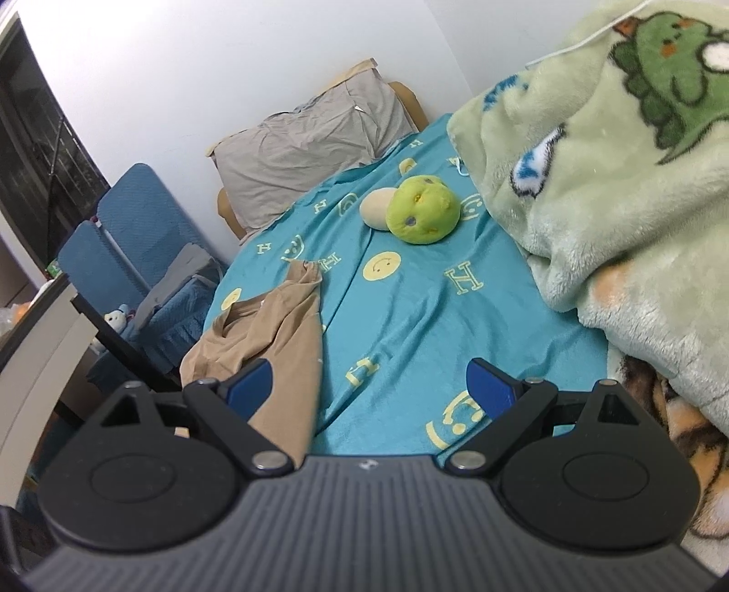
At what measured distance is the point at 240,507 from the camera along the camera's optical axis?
42 millimetres

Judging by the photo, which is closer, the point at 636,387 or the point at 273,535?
the point at 273,535

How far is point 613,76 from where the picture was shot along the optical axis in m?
0.185

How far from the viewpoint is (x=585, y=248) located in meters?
0.188

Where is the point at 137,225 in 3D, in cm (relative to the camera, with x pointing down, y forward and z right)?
(-24.5, 119.5, -100.1)

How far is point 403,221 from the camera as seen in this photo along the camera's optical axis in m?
0.522

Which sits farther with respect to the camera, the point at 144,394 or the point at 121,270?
the point at 121,270

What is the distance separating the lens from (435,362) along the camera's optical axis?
0.341 m

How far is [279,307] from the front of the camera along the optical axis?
50.1 cm

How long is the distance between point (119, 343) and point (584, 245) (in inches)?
41.40

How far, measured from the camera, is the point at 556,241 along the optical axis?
223 mm

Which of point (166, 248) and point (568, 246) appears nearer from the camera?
point (568, 246)

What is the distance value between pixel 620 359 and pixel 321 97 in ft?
3.721

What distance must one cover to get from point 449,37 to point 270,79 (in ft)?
2.296

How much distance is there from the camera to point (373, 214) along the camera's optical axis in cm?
59.6

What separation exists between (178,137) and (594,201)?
1.396 metres

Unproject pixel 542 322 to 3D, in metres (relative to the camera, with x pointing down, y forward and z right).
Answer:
(0.042, 0.320, 0.178)

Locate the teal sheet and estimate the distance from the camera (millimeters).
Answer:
(411,319), 391 millimeters
